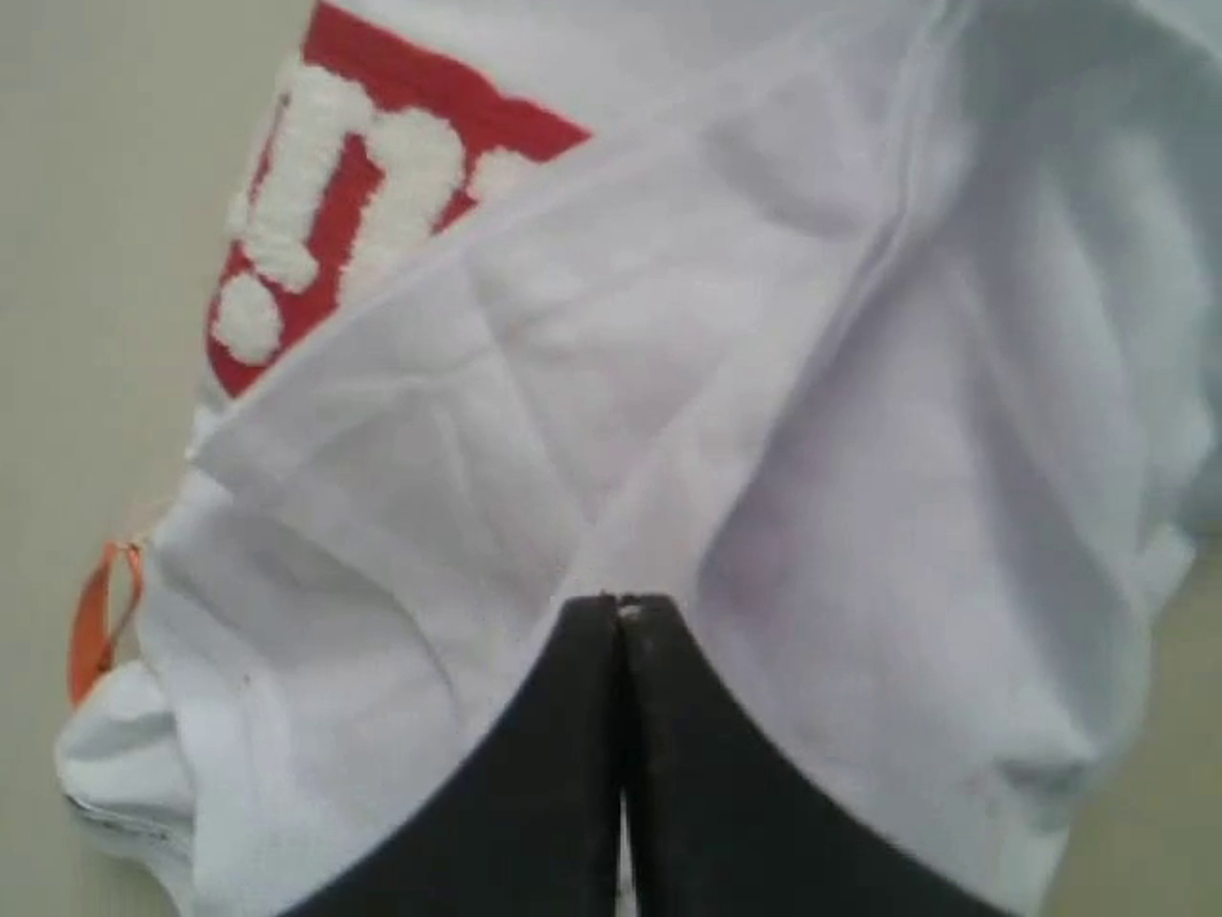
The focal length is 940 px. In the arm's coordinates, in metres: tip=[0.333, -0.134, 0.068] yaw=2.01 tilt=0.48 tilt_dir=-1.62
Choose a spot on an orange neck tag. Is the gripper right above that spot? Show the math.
Orange neck tag: pixel (90, 654)
Spot straight below the gripper: (759, 542)
Error right in the picture: about -0.221 m
Error up in the picture: about -0.070 m
Picture right, in the arm's axes = (cos(yaw), sin(yaw)) = (cos(2.01), sin(2.01)) = (-0.425, 0.905)
Picture up, in the arm's axes = (-sin(yaw), cos(yaw)) = (-0.905, -0.425)
Move = error right * picture right + error up * picture up = -0.221 * (-0.425, 0.905) + (-0.070) * (-0.905, -0.425) = (0.157, -0.170) m
Target = tip + move = (0.333, -0.134) + (0.157, -0.170) = (0.490, -0.304) m
Distance to move = sqrt(0.157^2 + (-0.170)^2) = 0.231 m
Lined up (within 0.02 m)? 0.231 >= 0.02, so no
